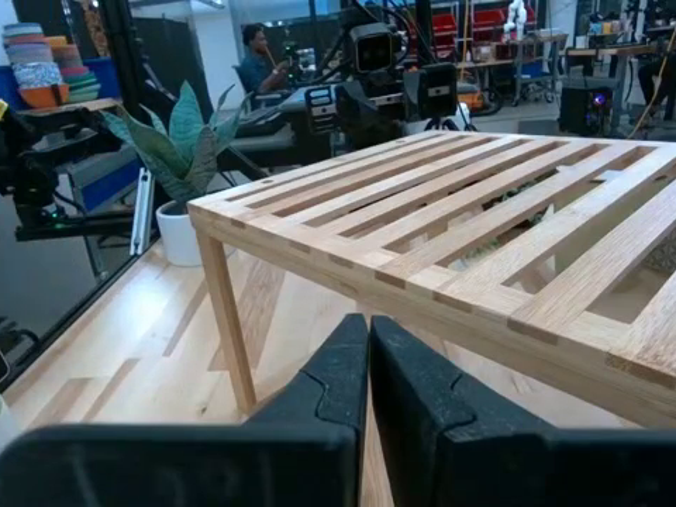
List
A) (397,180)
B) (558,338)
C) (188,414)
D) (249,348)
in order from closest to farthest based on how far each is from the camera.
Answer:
1. (558,338)
2. (397,180)
3. (188,414)
4. (249,348)

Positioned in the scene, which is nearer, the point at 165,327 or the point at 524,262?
the point at 524,262

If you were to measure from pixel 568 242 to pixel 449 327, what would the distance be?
0.066 meters

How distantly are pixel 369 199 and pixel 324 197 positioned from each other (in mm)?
30

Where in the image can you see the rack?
(504,211)

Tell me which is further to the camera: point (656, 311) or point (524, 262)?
point (524, 262)

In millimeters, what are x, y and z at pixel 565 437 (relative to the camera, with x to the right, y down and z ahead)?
(18, 14, 36)

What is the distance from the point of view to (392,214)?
0.758ft

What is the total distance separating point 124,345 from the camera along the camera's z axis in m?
0.477

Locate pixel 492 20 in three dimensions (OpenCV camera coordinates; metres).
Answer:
(1.499, -2.271, 4.517)

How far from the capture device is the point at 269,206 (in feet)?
0.869

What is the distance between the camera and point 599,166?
10.04 inches

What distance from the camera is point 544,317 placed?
5.37 inches

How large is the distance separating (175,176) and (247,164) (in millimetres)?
163

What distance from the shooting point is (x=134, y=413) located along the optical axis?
0.374m

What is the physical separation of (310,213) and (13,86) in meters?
2.889

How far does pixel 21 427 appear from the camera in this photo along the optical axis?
0.365 metres

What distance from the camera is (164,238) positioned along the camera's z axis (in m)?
0.662
